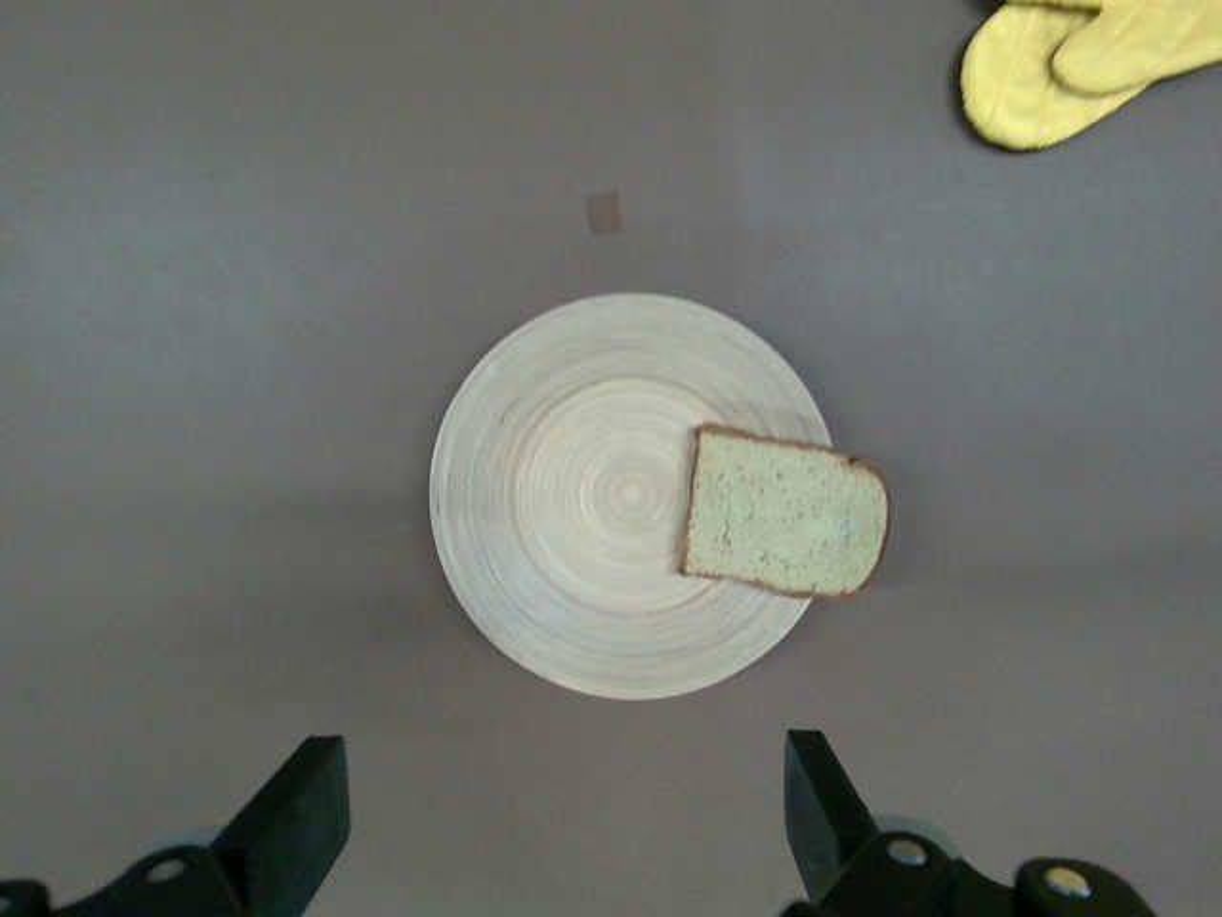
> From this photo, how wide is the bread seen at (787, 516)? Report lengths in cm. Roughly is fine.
Best guess: 14 cm.
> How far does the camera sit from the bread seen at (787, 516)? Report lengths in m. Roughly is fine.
Looks like 0.53 m.
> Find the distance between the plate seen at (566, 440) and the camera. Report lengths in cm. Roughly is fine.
57 cm.
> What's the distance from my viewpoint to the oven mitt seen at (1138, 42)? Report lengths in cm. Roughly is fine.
Somewhere near 50 cm.
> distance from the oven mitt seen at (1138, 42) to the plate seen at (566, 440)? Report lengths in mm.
My estimate is 480 mm.
